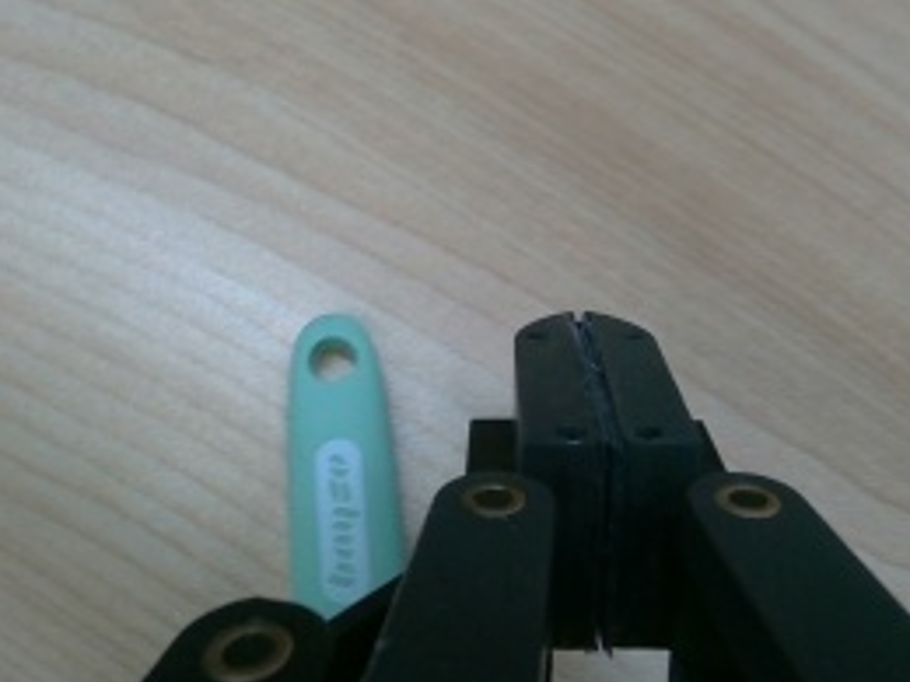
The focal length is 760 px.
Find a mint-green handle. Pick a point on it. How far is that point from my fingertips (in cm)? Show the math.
Where the fingertips would meet: at (573, 372), depth ≈ 11.2 cm
Mint-green handle: at (341, 473), depth ≈ 12.5 cm
Ahead = object depth - fingertip depth = 12.5 - 11.2 = 1.3 cm
Right of the fingertips ≈ -3.7 cm
Down from the fingertips ≈ 1.7 cm
Distance = √(ahead² + right² + down²) = √(1.3² + (-3.7)² + 1.7²) = 4.3 cm
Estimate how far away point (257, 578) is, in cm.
12.2
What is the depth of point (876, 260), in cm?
15.2
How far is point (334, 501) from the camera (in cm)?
12.3
